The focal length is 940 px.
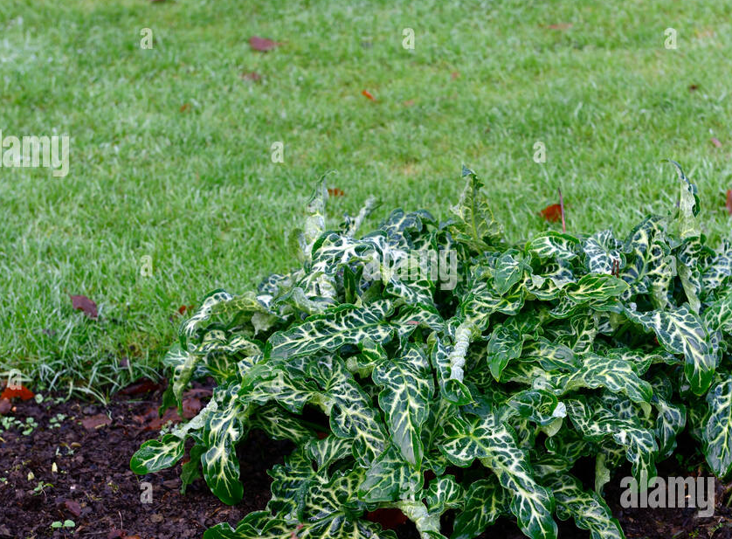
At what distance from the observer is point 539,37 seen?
21.5ft

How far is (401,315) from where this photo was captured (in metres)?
2.66

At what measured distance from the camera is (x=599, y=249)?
108 inches

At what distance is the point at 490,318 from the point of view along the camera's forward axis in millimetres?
2645

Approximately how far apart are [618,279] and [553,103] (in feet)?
10.7

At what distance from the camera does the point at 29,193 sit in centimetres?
484

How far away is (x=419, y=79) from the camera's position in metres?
6.04

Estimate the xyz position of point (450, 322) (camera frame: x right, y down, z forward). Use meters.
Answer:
(0.23, 0.15, 2.56)

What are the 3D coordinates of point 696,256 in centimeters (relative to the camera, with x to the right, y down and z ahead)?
(100, -4, 280)

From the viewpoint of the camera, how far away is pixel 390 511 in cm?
254

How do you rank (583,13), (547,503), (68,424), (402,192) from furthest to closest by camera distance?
1. (583,13)
2. (402,192)
3. (68,424)
4. (547,503)

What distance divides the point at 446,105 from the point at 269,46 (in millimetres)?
1539

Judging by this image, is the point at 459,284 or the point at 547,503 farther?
the point at 459,284

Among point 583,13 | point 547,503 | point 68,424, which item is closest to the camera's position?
point 547,503

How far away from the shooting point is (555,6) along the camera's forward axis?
22.9 feet

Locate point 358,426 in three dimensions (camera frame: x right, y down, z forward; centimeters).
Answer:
(-2, 41, 244)

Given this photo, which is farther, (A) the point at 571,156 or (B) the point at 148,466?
(A) the point at 571,156

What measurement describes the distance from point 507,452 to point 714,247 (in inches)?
77.0

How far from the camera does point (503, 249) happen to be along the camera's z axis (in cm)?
291

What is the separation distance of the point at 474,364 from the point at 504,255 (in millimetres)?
320

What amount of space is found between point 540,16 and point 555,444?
4962mm

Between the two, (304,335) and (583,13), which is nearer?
(304,335)

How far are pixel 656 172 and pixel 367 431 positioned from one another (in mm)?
2832
